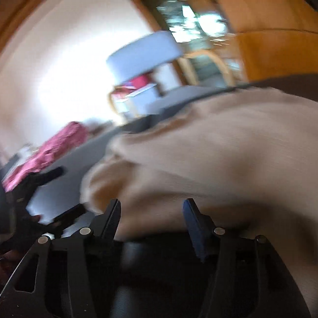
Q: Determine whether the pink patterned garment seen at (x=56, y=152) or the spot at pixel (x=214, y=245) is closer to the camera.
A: spot at pixel (x=214, y=245)
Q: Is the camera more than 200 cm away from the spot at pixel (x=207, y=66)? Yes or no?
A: yes
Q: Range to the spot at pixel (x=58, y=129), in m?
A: 2.662
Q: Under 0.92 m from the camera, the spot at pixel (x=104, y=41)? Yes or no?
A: no
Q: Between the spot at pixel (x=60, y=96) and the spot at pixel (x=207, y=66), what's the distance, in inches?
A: 120.7
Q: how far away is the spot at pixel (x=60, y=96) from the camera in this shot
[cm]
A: 226.4
